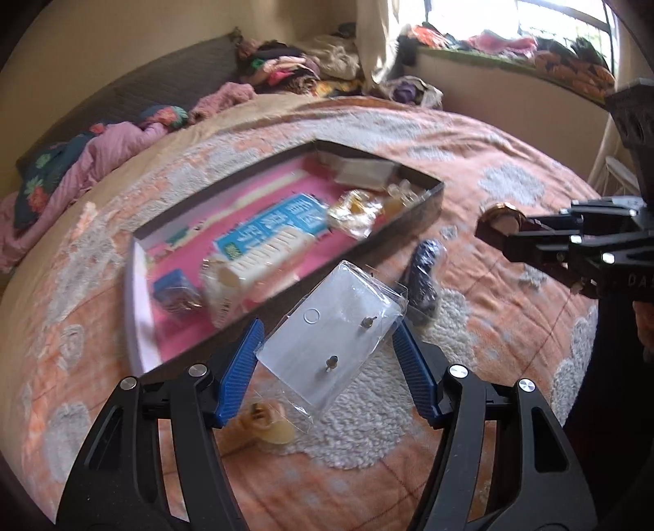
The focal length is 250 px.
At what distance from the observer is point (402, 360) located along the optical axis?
0.097 meters

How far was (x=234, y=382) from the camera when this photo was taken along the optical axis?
0.244 feet

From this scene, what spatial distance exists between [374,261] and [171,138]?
1.233m

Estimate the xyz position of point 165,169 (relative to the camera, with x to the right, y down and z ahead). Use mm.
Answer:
(-425, -242, 539)

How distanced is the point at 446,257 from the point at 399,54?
199.2 centimetres

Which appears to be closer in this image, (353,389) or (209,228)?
(353,389)

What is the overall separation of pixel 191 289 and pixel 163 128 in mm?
1424

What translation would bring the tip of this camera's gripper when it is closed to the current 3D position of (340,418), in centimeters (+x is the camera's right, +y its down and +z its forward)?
(0.9, 6.2, 0.2)

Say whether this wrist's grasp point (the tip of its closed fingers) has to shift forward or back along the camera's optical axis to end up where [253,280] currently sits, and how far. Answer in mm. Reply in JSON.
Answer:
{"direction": "forward", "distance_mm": 30}

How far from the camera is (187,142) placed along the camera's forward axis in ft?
2.463

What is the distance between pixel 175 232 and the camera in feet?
0.959

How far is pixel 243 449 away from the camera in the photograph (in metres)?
0.119

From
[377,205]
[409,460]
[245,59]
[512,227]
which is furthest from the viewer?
[245,59]

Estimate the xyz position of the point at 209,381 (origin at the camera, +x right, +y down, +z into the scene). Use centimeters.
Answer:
(-3.8, 3.9, 6.8)

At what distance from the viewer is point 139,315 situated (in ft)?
0.581

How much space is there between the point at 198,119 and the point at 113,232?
1039 millimetres

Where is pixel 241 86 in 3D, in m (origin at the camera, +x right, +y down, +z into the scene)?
(-0.493, -1.017, 1.154)

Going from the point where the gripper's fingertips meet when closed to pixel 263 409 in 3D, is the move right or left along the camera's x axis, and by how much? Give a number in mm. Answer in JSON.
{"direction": "left", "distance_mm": 35}

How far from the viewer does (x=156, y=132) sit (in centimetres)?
102.3

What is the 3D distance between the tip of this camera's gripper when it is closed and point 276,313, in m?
0.043

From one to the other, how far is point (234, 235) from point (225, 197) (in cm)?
8.8

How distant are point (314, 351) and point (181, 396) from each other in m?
0.060

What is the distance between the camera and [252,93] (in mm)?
1171

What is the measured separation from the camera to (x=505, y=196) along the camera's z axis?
251 mm

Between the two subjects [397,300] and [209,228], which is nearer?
[397,300]

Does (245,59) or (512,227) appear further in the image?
(245,59)

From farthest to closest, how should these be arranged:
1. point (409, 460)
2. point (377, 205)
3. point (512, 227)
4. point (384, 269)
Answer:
point (377, 205) → point (384, 269) → point (512, 227) → point (409, 460)
